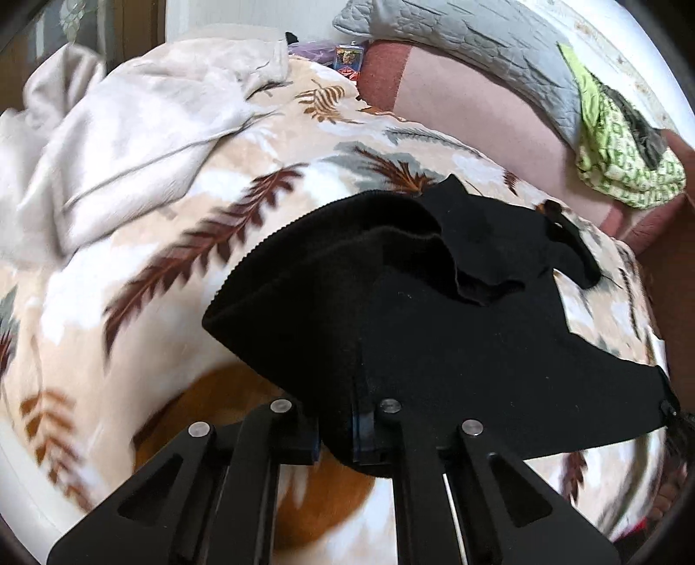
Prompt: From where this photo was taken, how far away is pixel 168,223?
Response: 16.5 cm.

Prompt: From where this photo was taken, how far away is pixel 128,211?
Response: 15.3 cm.

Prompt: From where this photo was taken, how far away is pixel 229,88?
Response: 24.5 cm.

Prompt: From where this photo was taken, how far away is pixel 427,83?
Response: 40.0 cm.

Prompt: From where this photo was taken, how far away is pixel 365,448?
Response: 6.8 cm.

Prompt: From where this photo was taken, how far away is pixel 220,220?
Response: 17.6 cm.

